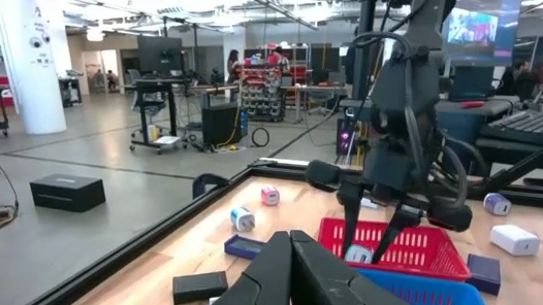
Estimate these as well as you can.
The monitor @ (160,48) less wide than 120 cm?
(A) No
(B) Yes

B

Checking: how far is the red basket @ (422,255) from the monitor @ (160,48)?
(A) 1341 cm
(B) 207 cm
(C) 386 cm
(D) 719 cm

C

Is the red basket or the monitor @ (160,48) the nearer one?
(A) the monitor
(B) the red basket

B

